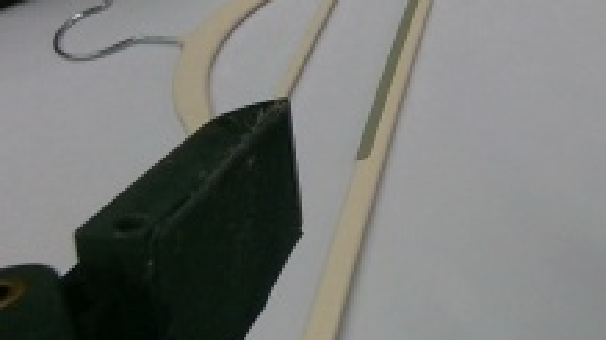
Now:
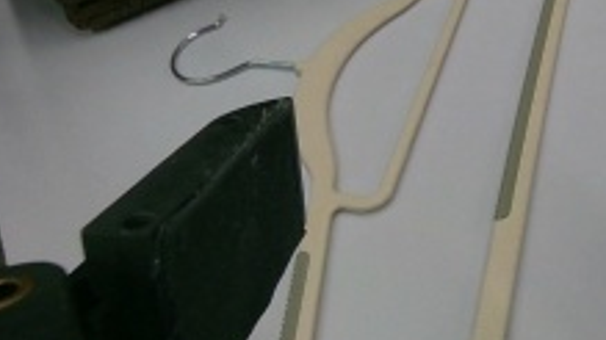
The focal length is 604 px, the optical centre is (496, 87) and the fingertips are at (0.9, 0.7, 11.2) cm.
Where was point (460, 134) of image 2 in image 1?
[331, 92]
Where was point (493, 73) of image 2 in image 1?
[366, 39]
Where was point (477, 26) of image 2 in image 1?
[355, 0]
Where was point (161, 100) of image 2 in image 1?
[43, 78]
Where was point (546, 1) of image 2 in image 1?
out of view
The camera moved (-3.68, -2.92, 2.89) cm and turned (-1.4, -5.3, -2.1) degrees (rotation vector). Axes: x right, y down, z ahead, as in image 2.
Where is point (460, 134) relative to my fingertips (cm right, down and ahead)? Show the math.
Match in image 1: (331, 92)
Lens distortion: small
Without the rotation = (331, 92) rotated by (1.4, 5.3, 2.1) degrees = (390, 72)
Parallax in x = 390 - 460 = -70 px
Pixels from centre = 390 - 496 = -106 px
Depth = (focal length · move right - pixels from centre · move ahead) / parallax = (604 · (-3.68) - (-106) · 2.89) / (-70) = (-2222.72 - (-306.34)) / (-70) = -1916.38 / (-70) = 27.4 cm
Right of the camera = (x - centre x) · depth / focal length = (460 - 496) · 27.4 / 604 = -1.6 cm
Down from the camera = (y - centre y) · depth / focal length = (134 - 87) · 27.4 / 604 = 2.1 cm
From the fingertips = (right, down, depth) - fingertips = (-1.6, 2.1, 27.4) - (0.9, 0.7, 11.2) = (-2.5, 1.4, 16.2) cm
Would closing now pinch that exact spot? no
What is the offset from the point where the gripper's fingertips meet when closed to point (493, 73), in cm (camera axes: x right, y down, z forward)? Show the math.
Match in image 1: (366, 39)
Lens distortion: small
Without the rotation = (366, 39) rotated by (1.4, 5.3, 2.1) degrees = (425, 21)
Parallax in x = 425 - 493 = -68 px
Pixels from centre = 425 - 496 = -71 px
Depth = (focal length · move right - pixels from centre · move ahead) / parallax = (604 · (-3.68) - (-71) · 2.89) / (-68) = (-2222.72 - (-205.19)) / (-68) = -2017.53 / (-68) = 29.7 cm
Right of the camera = (x - centre x) · depth / focal length = (493 - 496) · 29.7 / 604 = -0.1 cm
Down from the camera = (y - centre y) · depth / focal length = (73 - 87) · 29.7 / 604 = -0.7 cm
From the fingertips = (right, down, depth) - fingertips = (-0.1, -0.7, 29.7) - (0.9, 0.7, 11.2) = (-1.0, -1.4, 18.5) cm
Would closing now pinch that exact spot? no
